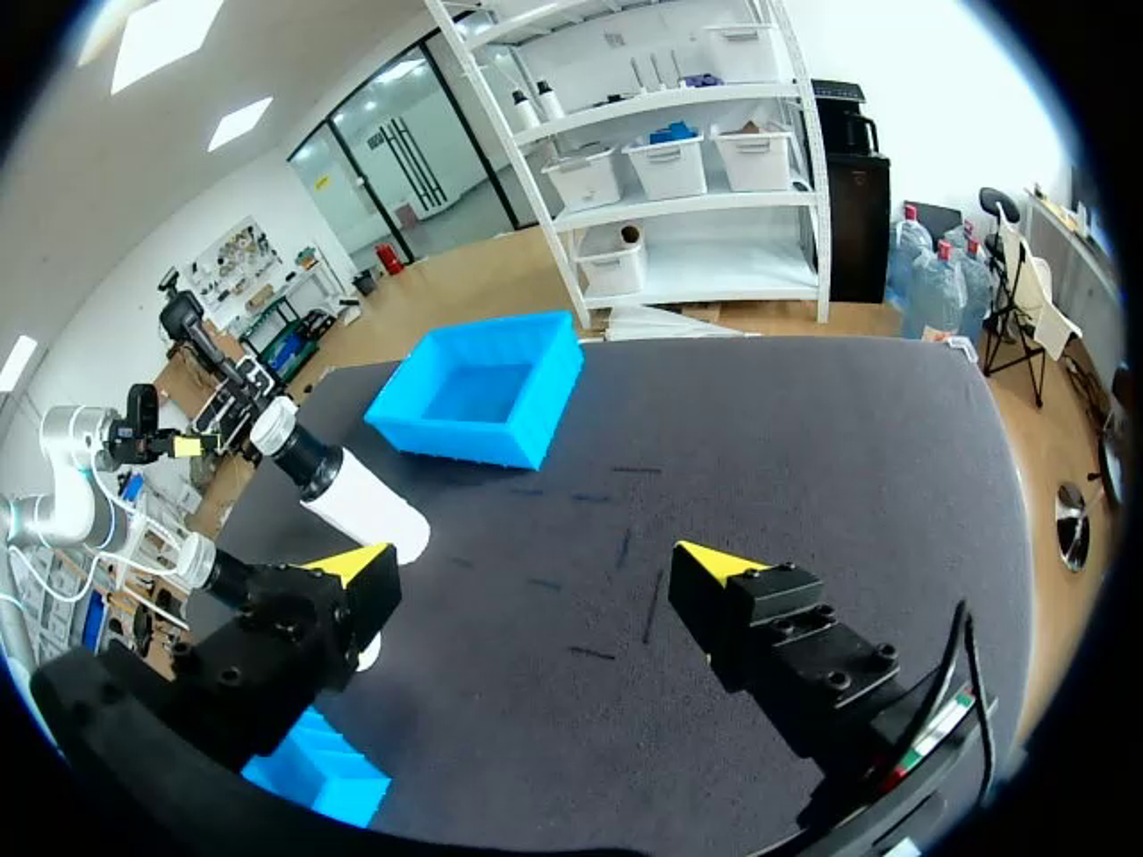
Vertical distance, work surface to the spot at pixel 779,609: 19 cm
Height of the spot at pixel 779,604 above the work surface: 19 cm
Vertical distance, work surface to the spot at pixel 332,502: 12 cm
